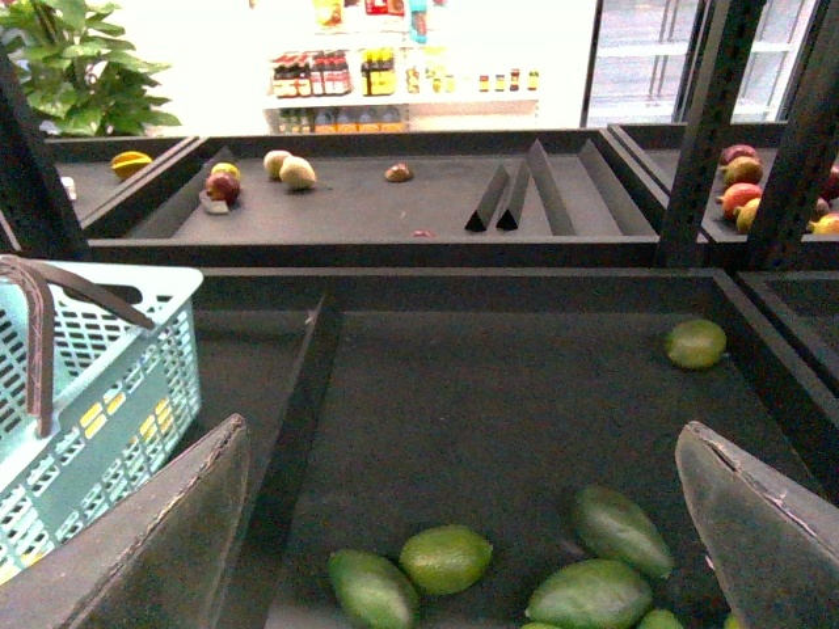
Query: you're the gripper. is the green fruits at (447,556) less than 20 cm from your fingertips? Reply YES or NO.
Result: NO.
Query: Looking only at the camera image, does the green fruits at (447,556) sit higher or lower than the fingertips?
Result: Lower.
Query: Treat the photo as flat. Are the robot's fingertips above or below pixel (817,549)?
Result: Above.
